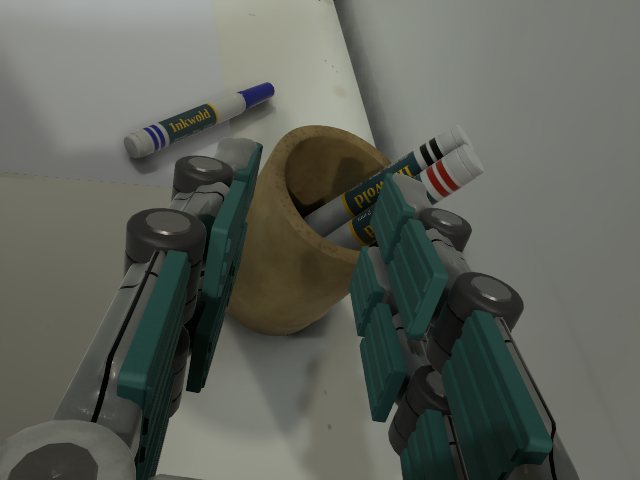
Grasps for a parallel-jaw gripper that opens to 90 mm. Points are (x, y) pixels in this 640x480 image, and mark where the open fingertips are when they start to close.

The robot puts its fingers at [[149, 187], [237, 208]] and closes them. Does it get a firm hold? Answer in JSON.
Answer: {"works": false, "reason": "misses"}

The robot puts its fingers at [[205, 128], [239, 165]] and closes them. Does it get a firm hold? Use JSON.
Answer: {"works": false, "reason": "finger_hits_object"}

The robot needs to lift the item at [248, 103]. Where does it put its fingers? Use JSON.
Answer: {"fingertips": [[191, 102], [223, 139]]}

